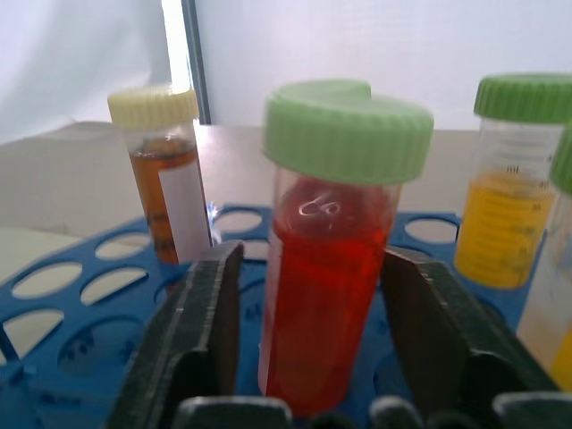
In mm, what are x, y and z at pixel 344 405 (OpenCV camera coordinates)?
(17, 53, 97)

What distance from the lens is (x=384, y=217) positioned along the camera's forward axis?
76mm

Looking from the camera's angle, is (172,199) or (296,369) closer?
(296,369)

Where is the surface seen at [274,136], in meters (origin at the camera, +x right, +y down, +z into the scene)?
(-0.001, -0.016, 0.073)

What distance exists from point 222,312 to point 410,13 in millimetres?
819

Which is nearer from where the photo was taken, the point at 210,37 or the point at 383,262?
the point at 383,262

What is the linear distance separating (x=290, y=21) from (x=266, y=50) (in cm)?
8.3

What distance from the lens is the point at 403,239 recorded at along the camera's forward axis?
0.172 meters

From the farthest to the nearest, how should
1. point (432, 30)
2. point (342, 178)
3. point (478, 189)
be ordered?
point (432, 30) > point (478, 189) > point (342, 178)

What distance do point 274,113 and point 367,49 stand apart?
2.590 feet

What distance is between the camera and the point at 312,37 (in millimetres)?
789

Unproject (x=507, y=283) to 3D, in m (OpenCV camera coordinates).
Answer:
(0.092, 0.028, 0.142)

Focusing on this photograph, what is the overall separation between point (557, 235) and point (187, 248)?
134mm

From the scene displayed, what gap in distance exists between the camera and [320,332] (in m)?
0.089

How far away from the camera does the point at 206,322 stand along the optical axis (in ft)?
0.200

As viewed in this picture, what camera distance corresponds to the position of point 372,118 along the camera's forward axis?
67 millimetres

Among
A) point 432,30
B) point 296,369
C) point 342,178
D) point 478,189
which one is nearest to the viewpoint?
point 342,178

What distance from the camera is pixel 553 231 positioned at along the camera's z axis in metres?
0.075

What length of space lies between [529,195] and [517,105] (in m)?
0.037

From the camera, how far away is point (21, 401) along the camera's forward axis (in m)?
0.107

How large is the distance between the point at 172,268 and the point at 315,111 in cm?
11.5

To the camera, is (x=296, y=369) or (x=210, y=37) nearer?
(x=296, y=369)

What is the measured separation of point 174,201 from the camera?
15.1cm
